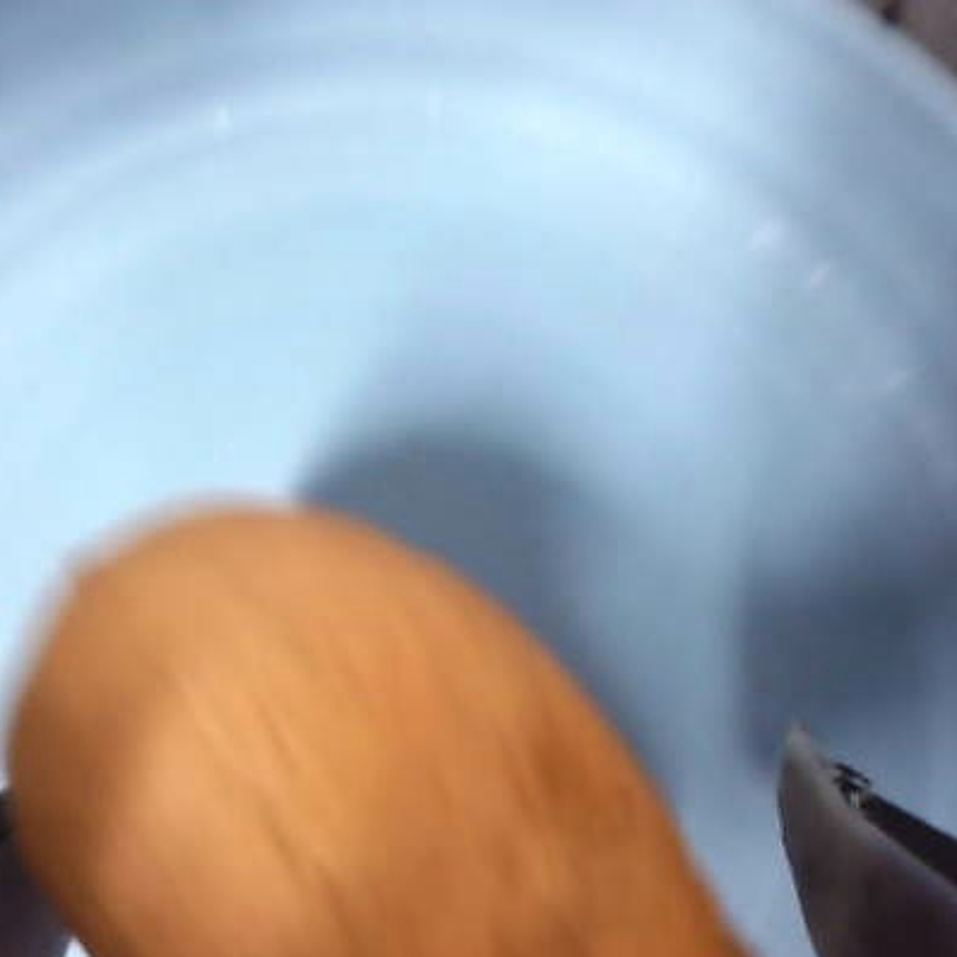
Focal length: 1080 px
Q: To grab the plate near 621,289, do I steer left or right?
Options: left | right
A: right
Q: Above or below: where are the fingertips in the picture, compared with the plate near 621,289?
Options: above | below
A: below
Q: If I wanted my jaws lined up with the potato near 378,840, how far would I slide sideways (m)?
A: left: 0.005 m
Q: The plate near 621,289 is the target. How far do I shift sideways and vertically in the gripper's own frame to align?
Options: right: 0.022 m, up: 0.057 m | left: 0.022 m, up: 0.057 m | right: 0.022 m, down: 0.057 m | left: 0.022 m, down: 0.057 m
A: right: 0.022 m, up: 0.057 m
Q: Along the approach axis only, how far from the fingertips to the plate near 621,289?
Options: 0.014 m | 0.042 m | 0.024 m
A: 0.024 m
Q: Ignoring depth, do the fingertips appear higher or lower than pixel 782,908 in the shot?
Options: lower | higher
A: higher
